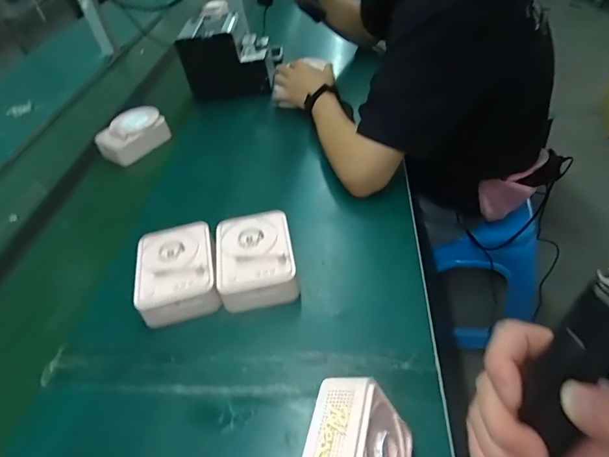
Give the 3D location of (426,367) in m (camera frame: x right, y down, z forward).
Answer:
(0.129, 0.146, 0.437)

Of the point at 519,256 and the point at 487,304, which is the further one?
the point at 487,304

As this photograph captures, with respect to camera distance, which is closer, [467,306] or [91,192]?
[91,192]

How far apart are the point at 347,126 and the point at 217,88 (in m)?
0.40

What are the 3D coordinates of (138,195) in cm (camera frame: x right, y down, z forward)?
(-33.2, -6.6, 83.2)

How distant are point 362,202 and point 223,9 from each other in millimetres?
1073

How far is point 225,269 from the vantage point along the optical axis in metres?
0.51

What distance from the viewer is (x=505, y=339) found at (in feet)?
0.79

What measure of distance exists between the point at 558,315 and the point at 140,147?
1374 millimetres

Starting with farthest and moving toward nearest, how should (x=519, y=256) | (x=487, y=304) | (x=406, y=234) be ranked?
(x=487, y=304)
(x=519, y=256)
(x=406, y=234)

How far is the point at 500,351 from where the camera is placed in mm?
238

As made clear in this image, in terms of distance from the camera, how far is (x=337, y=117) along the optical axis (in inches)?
26.67

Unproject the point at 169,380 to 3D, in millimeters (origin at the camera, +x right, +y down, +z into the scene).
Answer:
(-148, 168, 458)

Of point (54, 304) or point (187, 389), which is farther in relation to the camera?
point (54, 304)

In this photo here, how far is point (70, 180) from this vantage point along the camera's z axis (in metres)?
0.85

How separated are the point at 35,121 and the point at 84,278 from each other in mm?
537

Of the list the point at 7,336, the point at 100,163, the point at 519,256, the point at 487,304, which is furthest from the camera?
the point at 487,304

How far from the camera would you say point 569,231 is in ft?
4.94

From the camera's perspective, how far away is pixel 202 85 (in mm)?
901

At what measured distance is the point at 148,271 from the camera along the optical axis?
52.4cm

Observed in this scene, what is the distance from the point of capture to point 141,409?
1.421 feet

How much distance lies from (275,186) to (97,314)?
1.425ft

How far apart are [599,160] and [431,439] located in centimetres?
173.9
